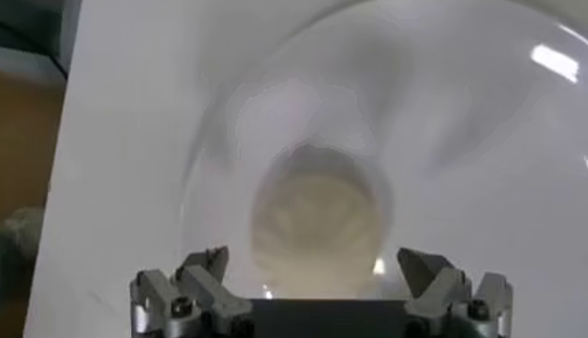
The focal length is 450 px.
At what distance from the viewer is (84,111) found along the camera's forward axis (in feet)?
0.968

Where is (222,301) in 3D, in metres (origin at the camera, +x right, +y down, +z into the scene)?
(-0.025, 0.046, 0.157)

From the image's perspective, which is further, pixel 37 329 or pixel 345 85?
pixel 37 329

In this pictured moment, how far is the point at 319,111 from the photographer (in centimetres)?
28.1

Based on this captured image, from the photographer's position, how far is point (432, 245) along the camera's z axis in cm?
29.4

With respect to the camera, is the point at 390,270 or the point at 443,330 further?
the point at 390,270

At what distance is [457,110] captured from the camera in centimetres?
28.2

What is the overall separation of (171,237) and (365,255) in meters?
0.129

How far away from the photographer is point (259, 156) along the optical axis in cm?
28.1

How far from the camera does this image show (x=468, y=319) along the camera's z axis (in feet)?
0.498

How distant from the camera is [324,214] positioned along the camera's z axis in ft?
0.953

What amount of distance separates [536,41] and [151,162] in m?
0.253

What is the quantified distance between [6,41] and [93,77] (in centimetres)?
65.3

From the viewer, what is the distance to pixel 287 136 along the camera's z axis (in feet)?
0.923

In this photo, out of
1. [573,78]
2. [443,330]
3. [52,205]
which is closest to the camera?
[443,330]

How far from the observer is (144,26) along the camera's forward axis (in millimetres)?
290

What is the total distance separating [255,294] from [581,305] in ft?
0.689

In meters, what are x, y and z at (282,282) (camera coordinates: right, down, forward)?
(-0.008, 0.073, 0.294)

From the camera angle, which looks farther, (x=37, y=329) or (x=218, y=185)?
(x=37, y=329)

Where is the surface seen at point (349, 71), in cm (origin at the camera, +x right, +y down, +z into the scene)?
(3.4, -6.0, 27.5)

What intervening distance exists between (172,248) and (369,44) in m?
0.183

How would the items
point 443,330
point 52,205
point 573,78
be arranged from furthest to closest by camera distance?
point 52,205 → point 573,78 → point 443,330

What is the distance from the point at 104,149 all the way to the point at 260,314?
188 millimetres
